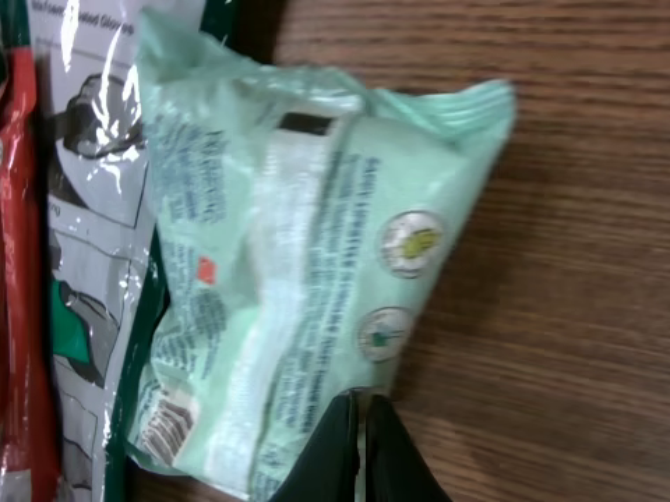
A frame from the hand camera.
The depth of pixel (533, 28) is 9.7 cm.
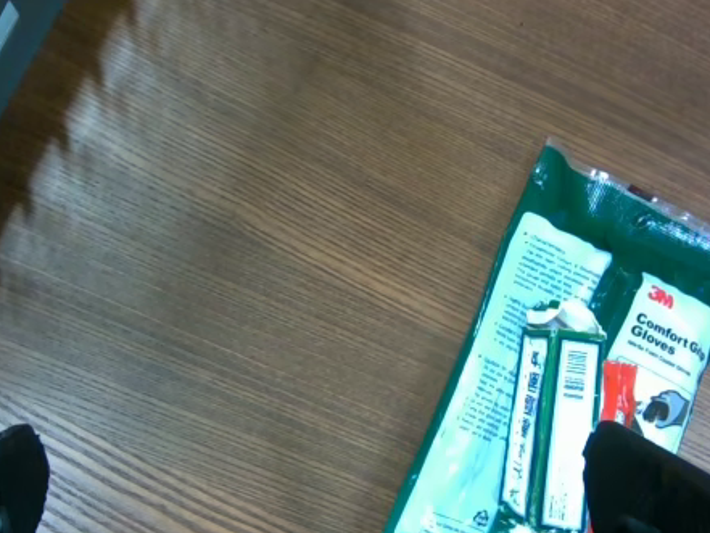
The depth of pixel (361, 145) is 27.9 cm.
